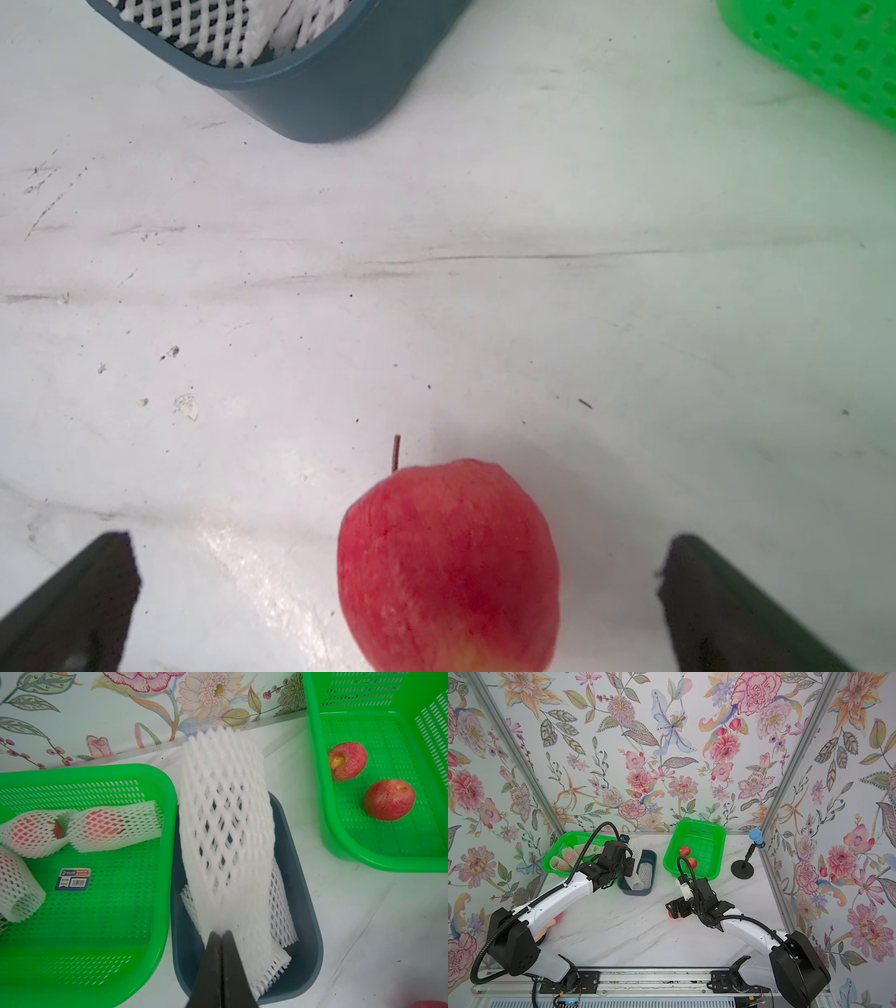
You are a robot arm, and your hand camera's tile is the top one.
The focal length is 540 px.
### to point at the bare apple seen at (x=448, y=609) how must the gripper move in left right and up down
Lining the jaws up with the bare apple seen at (x=448, y=609) requires a translation of 1.1 cm to the right and 3.4 cm down.

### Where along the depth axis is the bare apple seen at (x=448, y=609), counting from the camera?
The camera is separated from the bare apple seen at (x=448, y=609) by 12.5 cm.

